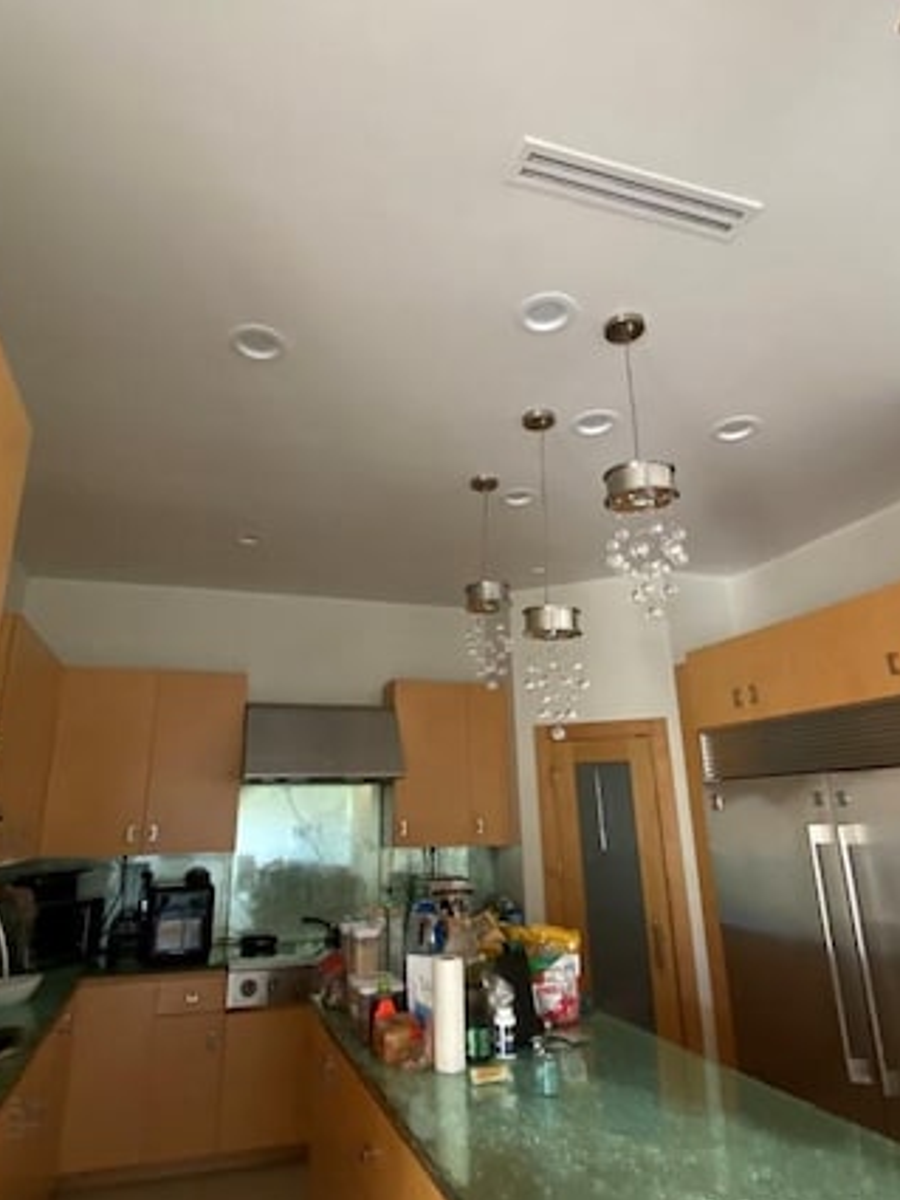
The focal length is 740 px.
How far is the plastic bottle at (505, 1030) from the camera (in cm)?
190.5
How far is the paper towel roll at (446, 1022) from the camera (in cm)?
184.4
